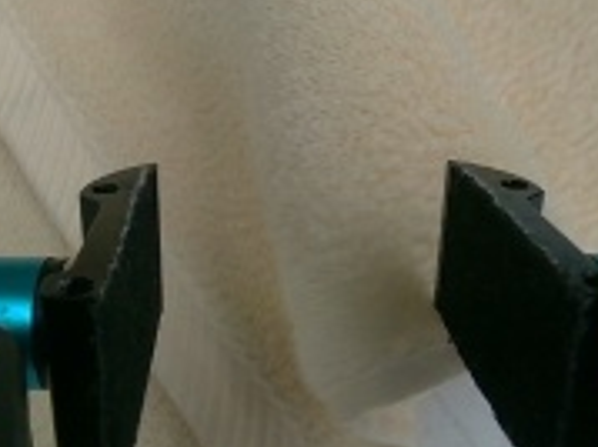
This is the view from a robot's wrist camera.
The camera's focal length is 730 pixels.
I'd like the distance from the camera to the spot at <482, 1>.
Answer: 19.4 cm or so.
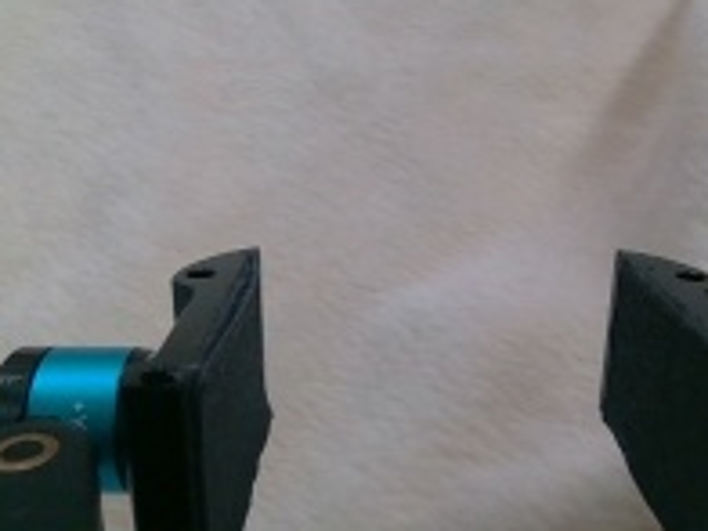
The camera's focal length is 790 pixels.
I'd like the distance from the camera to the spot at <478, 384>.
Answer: 16.5 cm or so.
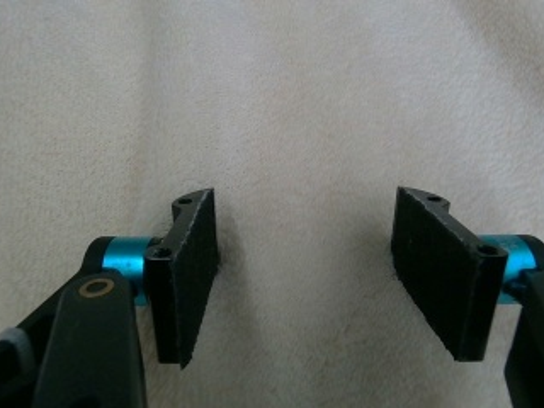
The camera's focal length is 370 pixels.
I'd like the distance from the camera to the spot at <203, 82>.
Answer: 16.4 cm or so.
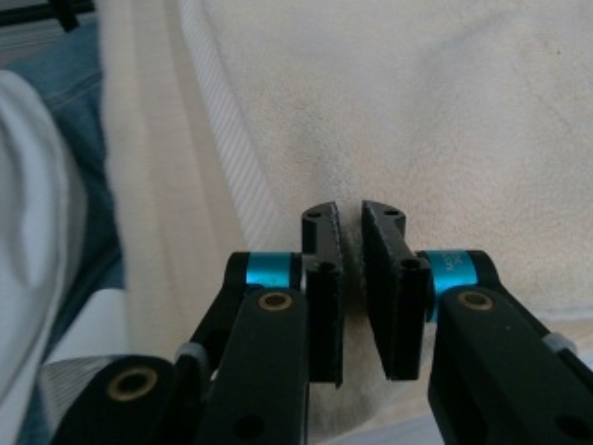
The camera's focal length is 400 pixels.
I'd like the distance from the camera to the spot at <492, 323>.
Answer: 6.3 cm or so.
